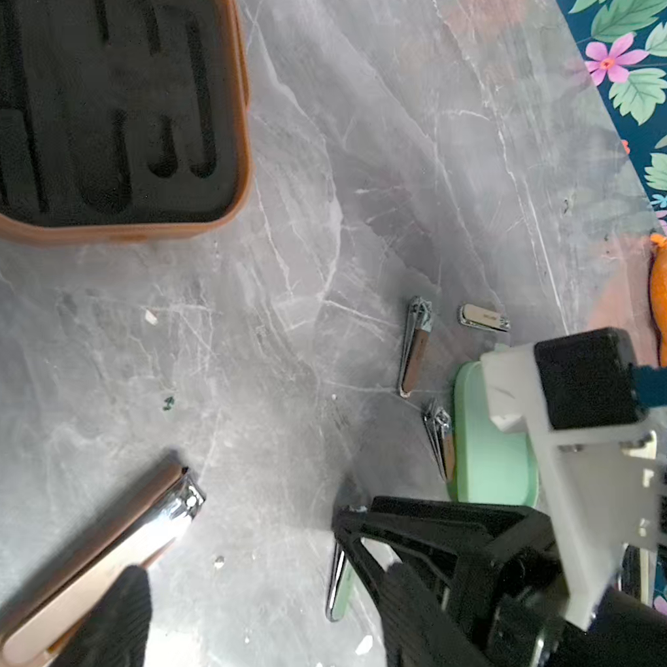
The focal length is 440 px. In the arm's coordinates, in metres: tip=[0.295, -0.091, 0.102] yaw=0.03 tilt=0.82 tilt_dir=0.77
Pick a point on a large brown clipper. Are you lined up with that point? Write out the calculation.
Large brown clipper: pixel (87, 573)
Spot straight below the gripper: (126, 491)
Offset right in the picture ≈ -0.017 m
Offset up in the picture ≈ -0.022 m
Picture right, in the arm's axes = (cos(yaw), sin(yaw)) = (cos(0.03), sin(0.03)) = (1.000, 0.030)
Picture up, in the arm's axes = (-sin(yaw), cos(yaw)) = (-0.030, 1.000)
Move = offset right × picture right + offset up × picture up = -0.017 × (1.000, 0.030) + (-0.022) × (-0.030, 1.000) = (-0.016, -0.023) m
New position = tip + move = (0.295, -0.091) + (-0.016, -0.023) = (0.279, -0.114) m
Length of the move = √((-0.016)² + (-0.023)²) = 0.028 m
Lined up (within 0.02 m)? 0.028 ≥ 0.02, so no
